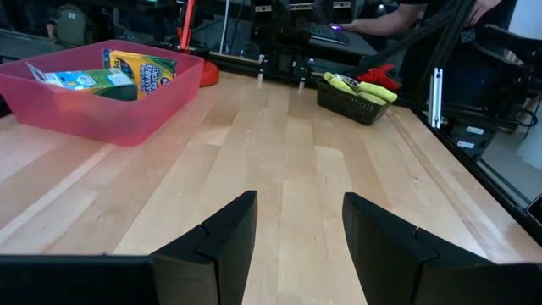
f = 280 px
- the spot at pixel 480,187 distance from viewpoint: 43.6 centimeters
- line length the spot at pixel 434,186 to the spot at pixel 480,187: 9.4 centimeters
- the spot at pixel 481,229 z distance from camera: 34.7 centimeters
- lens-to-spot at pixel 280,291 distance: 22.6 centimeters
